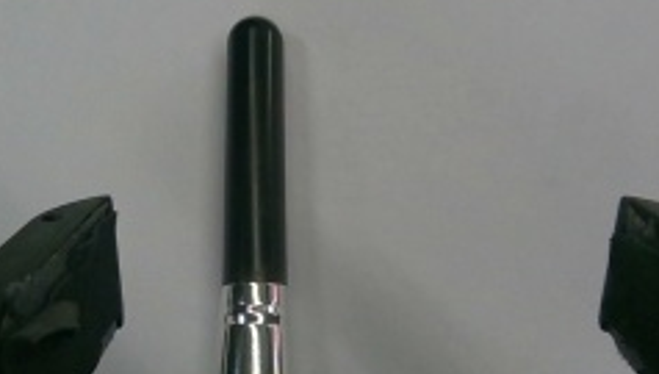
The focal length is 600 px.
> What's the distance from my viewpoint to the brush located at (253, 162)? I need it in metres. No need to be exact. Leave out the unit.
0.16
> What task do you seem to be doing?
I seem to be lining up my open gripper around a black-handled object, perhaps to pick it up.
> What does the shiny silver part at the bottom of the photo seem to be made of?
Polished metal
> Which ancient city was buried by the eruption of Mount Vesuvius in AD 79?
Pompeii was buried by the eruption of Mount Vesuvius, as was nearby Herculaneum.
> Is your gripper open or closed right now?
Open
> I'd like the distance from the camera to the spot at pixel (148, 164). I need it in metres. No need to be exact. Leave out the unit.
0.17
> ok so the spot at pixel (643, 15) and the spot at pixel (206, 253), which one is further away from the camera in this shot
spot at pixel (643, 15)
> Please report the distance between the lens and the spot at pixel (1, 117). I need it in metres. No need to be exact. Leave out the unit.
0.18
